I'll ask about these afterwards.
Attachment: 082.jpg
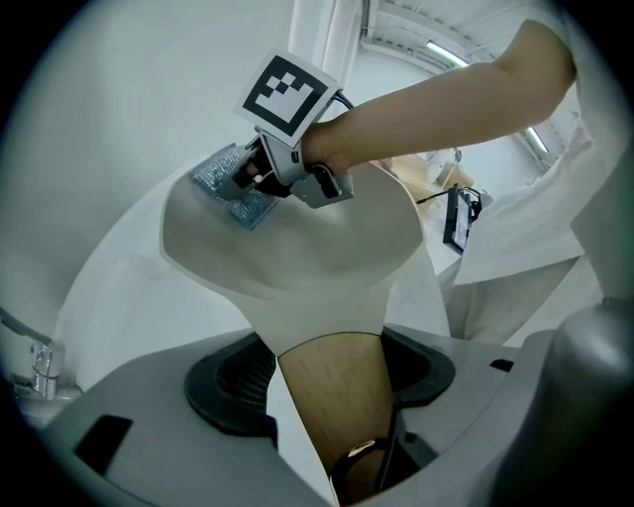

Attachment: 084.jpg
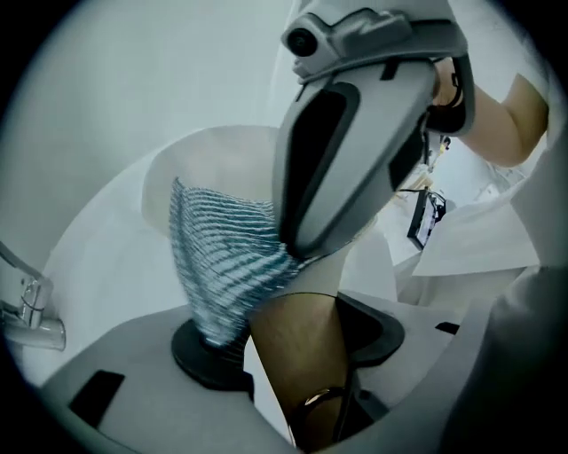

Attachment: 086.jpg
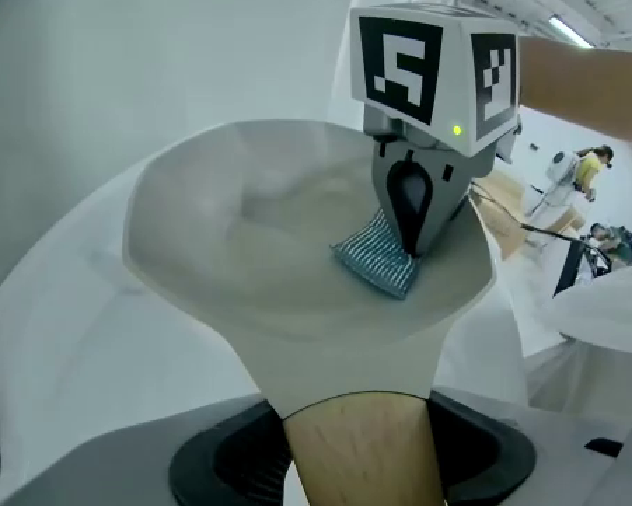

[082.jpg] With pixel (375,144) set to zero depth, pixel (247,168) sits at 1.4 inches.
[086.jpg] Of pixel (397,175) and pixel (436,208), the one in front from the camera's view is pixel (436,208).
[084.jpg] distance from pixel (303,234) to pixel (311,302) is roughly 1.6 inches
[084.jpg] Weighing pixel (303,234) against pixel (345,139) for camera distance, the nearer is pixel (345,139).
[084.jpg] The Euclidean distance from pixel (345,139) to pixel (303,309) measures 3.4 inches.
